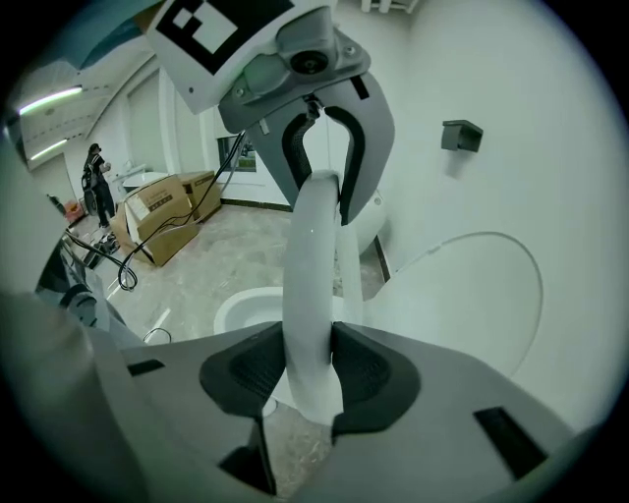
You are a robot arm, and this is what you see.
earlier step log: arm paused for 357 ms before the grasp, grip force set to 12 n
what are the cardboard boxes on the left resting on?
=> the cardboard boxes are resting on the floor.
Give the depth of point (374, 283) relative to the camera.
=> Approximately 1.099 meters
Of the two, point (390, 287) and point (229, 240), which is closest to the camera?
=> Point (390, 287)
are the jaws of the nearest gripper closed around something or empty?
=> they're closed around something.
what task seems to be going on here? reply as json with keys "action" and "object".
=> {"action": "gripping", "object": "long smooth white piece"}
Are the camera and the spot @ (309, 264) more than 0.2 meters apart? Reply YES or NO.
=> NO
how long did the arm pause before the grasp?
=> 357 ms
